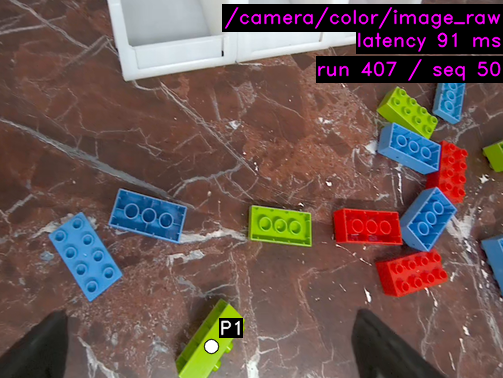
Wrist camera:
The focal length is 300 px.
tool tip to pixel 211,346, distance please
Approx. 0.178 m.

